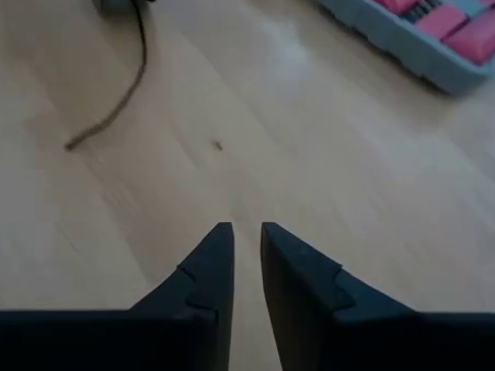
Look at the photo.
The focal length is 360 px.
Relative to the gripper, the tool kit at (455, 24) is on the right.
The tool kit at (455, 24) appears at a camera distance of 9 inches.
For pointing at the tool kit at (455, 24), the required shift in the wrist image is up.
